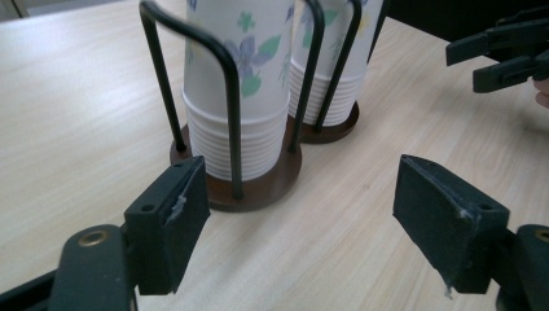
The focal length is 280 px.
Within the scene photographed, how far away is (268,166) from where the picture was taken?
21.6 cm

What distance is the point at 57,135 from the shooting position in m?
0.232

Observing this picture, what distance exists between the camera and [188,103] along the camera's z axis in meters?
0.176

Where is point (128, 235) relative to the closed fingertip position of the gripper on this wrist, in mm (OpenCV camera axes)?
(-44, 11, -48)

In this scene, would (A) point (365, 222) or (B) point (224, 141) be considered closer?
(B) point (224, 141)

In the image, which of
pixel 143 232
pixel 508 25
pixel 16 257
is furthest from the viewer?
pixel 508 25

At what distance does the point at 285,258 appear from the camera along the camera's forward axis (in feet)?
0.611

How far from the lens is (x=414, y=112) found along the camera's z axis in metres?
0.326

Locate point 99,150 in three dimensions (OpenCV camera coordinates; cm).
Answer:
(-14.2, -0.4, 22.6)

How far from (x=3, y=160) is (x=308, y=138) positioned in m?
0.241

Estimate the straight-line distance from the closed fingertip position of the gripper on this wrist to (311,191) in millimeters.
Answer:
118

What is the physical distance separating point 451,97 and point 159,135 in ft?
1.158

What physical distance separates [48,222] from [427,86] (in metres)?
0.421

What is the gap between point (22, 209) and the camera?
0.610 ft

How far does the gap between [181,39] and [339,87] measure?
24.1 centimetres

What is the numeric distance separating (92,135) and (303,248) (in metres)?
0.197

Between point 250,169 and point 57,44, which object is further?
point 57,44

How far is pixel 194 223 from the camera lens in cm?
8.7

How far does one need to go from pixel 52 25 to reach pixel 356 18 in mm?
380

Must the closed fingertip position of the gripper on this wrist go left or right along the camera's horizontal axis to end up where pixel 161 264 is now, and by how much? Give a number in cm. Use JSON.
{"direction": "left", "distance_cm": 3.7}

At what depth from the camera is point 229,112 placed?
0.140 meters

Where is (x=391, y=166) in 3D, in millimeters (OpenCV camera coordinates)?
(108, 10, 260)

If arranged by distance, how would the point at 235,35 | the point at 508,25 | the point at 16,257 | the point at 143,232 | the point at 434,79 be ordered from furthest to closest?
1. the point at 434,79
2. the point at 508,25
3. the point at 16,257
4. the point at 235,35
5. the point at 143,232

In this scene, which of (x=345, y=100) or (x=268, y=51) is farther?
(x=345, y=100)

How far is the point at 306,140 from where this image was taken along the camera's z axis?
0.260 meters

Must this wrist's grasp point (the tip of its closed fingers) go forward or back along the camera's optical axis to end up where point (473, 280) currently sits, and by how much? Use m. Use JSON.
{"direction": "back", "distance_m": 0.044}

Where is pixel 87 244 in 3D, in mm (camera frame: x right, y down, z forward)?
(-41, 19, 61)
